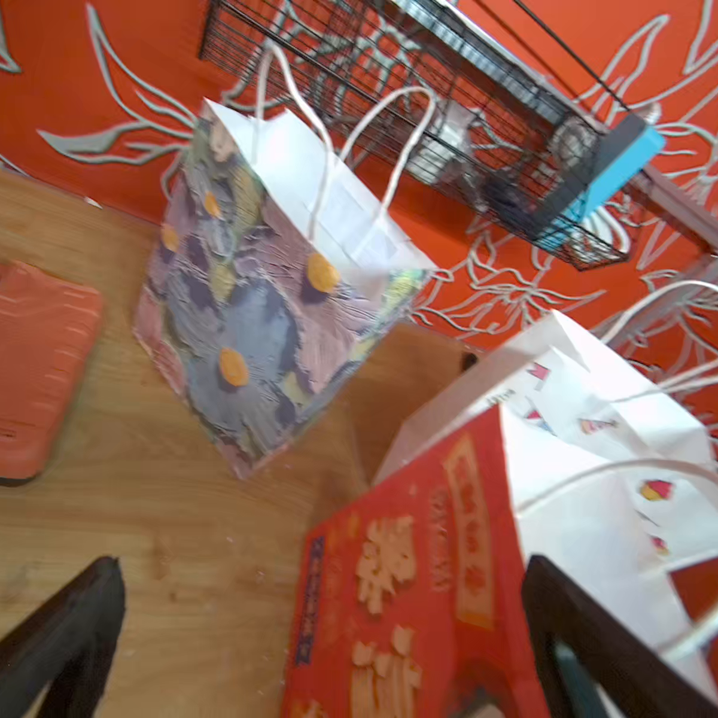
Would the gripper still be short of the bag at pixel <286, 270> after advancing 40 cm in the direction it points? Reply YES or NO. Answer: NO
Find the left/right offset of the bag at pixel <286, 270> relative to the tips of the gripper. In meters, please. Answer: Looks like 0.023 m left.
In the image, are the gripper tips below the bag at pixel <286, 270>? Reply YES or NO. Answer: YES.
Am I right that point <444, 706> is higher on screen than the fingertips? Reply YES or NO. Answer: NO.
